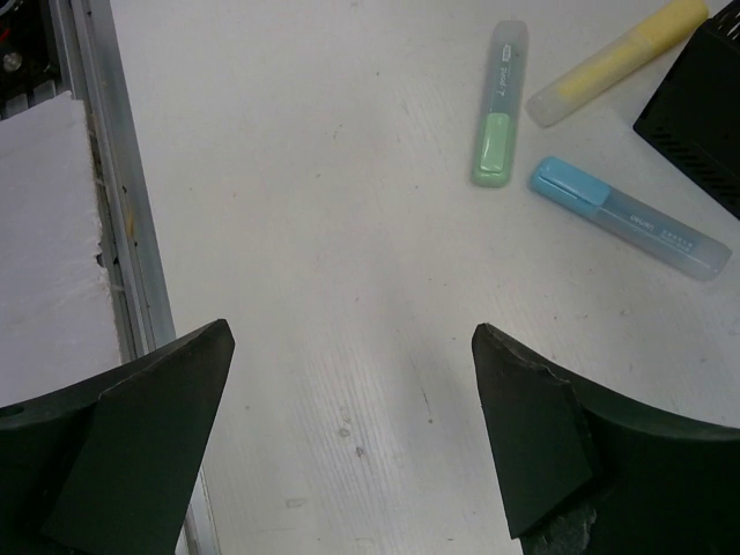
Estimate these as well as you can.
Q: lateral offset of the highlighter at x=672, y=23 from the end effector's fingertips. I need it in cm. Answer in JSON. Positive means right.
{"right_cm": 19.3}

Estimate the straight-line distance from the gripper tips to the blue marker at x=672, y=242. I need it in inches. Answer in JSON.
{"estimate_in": 8.4}

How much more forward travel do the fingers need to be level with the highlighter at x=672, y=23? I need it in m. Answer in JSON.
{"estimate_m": 0.221}

